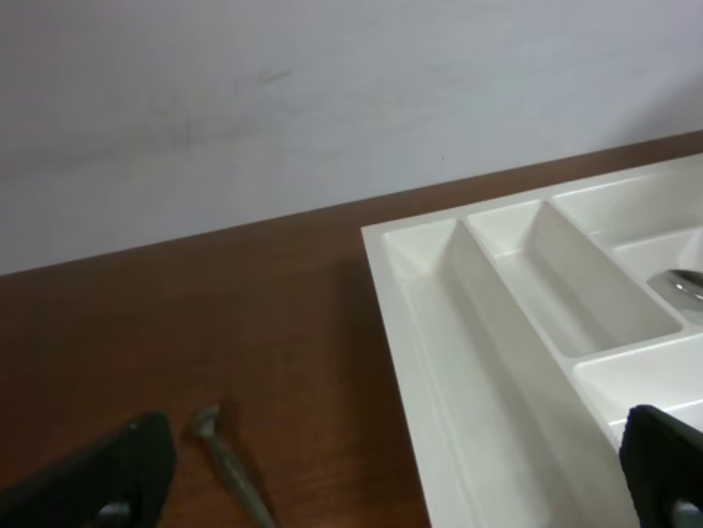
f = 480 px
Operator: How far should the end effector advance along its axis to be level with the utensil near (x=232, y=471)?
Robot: 134 mm
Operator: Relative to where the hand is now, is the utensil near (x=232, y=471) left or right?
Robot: left
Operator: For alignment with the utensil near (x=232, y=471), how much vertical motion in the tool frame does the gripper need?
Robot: down by 168 mm
